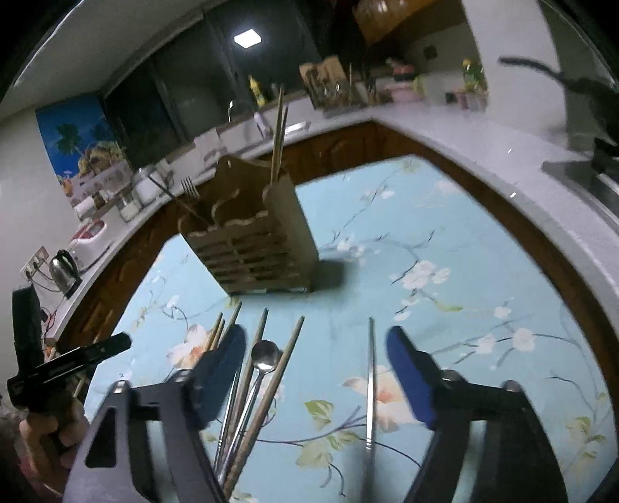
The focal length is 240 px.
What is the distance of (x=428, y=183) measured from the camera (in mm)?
409

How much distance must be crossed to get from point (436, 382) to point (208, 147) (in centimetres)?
204.9

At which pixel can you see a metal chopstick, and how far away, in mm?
(371, 387), 184 mm

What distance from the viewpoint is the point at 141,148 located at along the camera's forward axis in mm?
1684

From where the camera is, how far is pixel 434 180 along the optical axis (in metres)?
0.410

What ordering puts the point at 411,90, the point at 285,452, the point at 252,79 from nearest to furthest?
the point at 285,452, the point at 411,90, the point at 252,79

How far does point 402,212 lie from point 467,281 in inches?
6.90

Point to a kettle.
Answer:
[65, 271]

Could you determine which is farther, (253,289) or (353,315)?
(253,289)

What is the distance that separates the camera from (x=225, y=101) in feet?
5.009

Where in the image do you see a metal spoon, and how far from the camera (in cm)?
[264, 355], 23.4 cm

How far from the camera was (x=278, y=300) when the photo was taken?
0.308 metres

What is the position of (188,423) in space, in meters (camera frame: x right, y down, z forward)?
(-0.039, 0.048, 0.053)

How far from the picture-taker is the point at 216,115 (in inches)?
62.74

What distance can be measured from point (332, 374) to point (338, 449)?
0.073m

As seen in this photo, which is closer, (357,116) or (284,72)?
(357,116)

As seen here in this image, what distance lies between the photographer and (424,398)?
0.066m

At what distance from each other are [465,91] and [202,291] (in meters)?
1.094

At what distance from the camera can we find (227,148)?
5.420 ft

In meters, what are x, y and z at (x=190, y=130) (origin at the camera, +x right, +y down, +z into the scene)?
(-1.102, -1.197, 1.662)
